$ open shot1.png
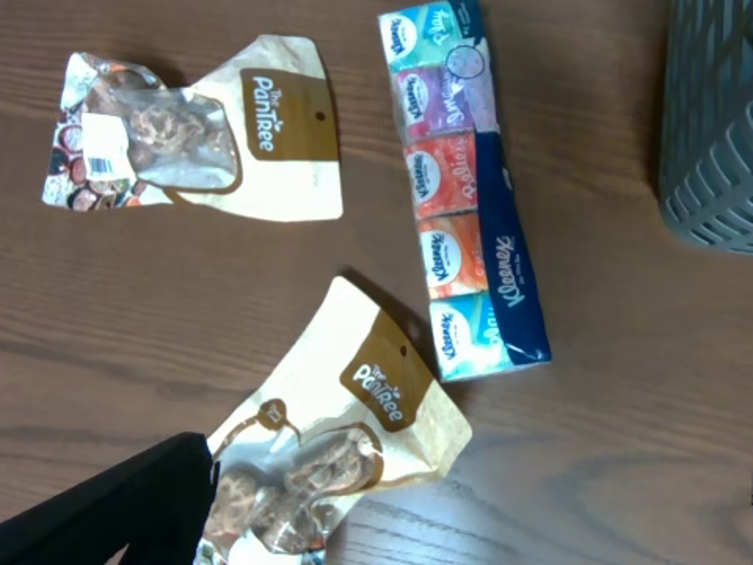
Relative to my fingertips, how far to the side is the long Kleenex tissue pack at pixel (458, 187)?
Right: 3 millimeters
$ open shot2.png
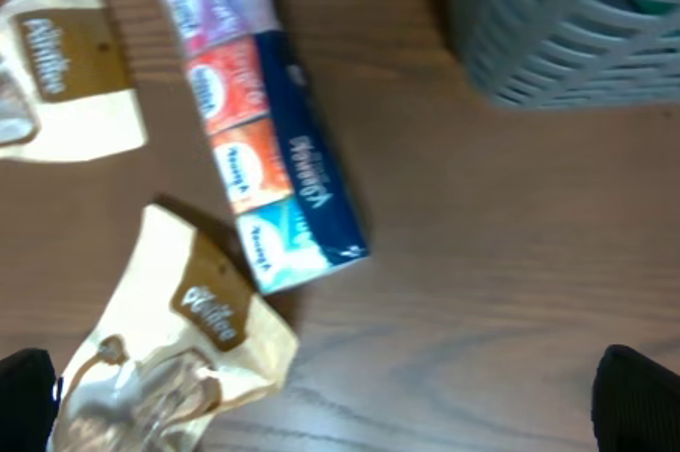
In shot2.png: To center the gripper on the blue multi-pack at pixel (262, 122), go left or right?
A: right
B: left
B
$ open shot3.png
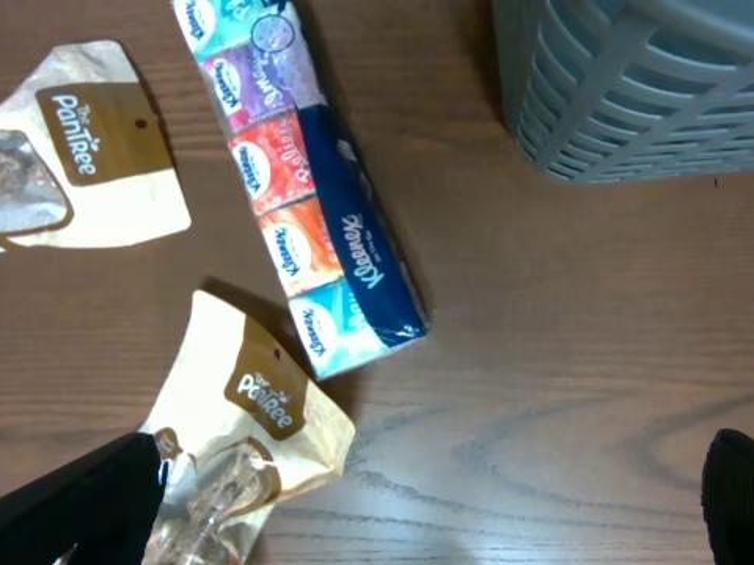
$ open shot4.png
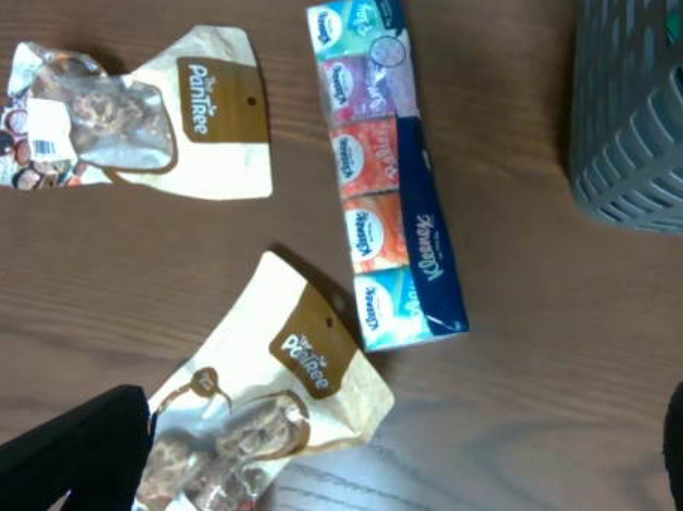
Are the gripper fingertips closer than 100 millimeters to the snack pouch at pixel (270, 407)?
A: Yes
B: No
B
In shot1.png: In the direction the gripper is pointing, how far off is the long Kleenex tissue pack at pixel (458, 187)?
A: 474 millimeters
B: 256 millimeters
B
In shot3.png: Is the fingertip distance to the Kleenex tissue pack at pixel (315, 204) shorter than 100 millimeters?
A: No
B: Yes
A
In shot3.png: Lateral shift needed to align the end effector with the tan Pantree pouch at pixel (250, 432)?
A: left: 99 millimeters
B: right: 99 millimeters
A
